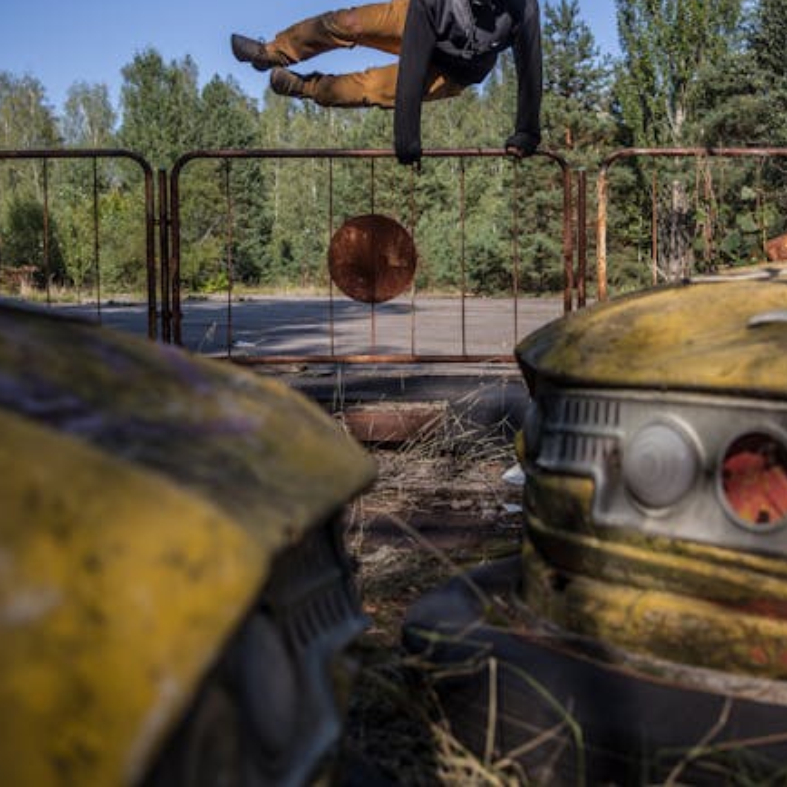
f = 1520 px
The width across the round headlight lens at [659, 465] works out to 0.12 m.
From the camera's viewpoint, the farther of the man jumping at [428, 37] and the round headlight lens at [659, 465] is the man jumping.
